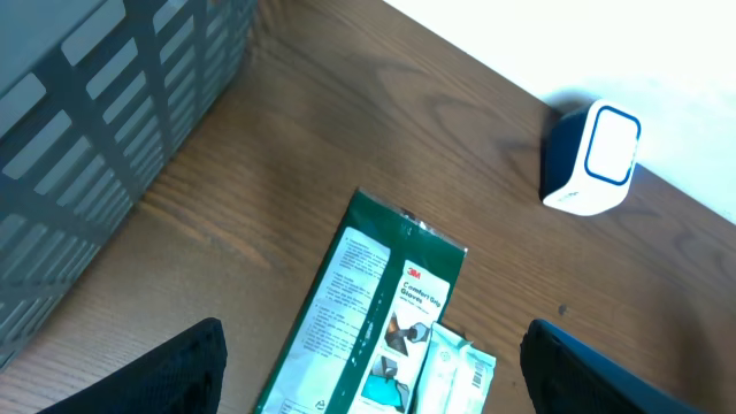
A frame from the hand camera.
Along the gripper's pointing direction, how far is the fingertip plane from the barcode at pixel 478,363? Report lengths in cm. 20.1
how far should the hand go to the side and up or down to be in front of the package at pixel 351,358
Report lengths in cm. Use signs: + is right and down. (-1.7, 19.8)
To get the tool pointing straight at the barcode at pixel 478,363, which way do I go and by how much? Report lengths in cm. Positive means right and down. (11.1, 23.9)
